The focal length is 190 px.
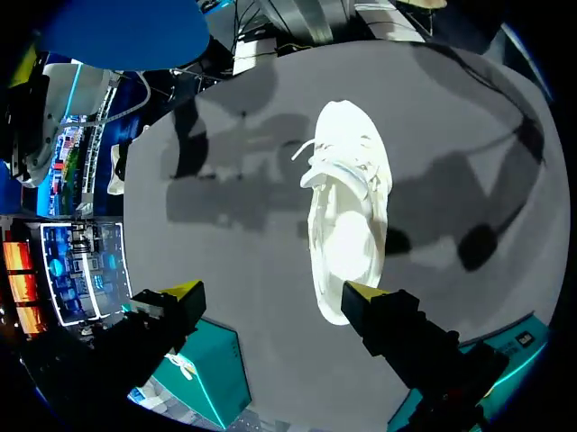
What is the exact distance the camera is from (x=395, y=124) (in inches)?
9.30

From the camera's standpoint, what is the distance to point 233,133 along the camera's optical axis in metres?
0.36

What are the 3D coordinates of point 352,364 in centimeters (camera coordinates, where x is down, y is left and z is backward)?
(27.9, -13.1, -25.6)

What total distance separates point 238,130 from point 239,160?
0.07 meters

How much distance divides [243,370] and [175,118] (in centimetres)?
72.3

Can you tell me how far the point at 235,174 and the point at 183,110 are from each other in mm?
314

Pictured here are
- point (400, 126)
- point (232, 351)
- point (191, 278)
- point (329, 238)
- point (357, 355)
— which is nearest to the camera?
point (329, 238)

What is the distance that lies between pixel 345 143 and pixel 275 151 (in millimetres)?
145

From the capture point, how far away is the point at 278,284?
0.32m

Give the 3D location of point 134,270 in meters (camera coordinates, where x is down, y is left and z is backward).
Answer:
(0.222, 0.597, -0.577)

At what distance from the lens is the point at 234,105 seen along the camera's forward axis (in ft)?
1.18

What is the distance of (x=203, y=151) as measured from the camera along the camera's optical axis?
393 mm

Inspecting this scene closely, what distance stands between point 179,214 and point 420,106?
1.824ft

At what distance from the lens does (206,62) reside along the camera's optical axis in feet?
3.82

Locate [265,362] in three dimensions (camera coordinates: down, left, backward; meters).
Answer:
(0.325, 0.038, -0.330)

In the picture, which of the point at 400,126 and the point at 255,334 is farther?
the point at 255,334

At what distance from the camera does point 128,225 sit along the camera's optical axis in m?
0.59

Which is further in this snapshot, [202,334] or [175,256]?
[175,256]

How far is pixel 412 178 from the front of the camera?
0.23 meters

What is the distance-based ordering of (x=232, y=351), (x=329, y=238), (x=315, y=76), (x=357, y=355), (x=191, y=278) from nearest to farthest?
(x=329, y=238), (x=357, y=355), (x=315, y=76), (x=232, y=351), (x=191, y=278)

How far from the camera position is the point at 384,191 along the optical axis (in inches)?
8.16

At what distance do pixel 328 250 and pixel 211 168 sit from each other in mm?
301

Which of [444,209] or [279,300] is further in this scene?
[279,300]
